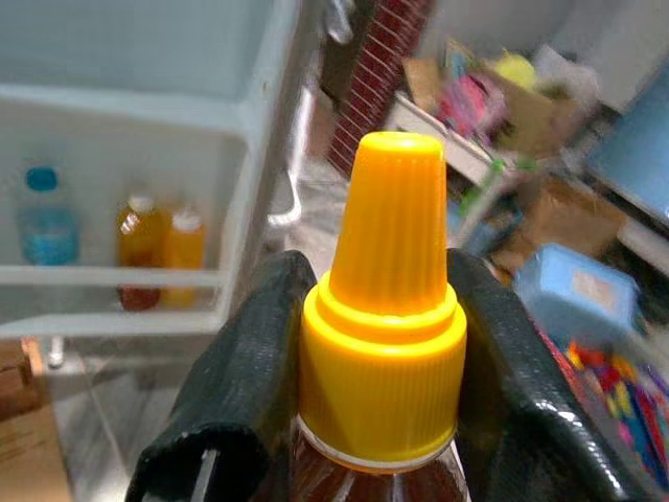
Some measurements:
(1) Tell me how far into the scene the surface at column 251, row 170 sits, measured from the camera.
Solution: 484 mm from the camera.
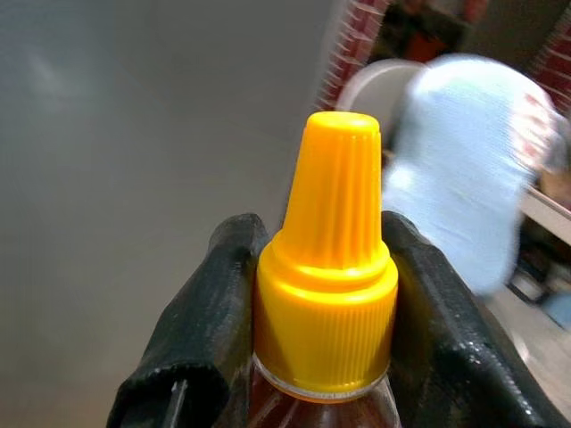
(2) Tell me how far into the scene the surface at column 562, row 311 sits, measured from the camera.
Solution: 1286 mm from the camera.
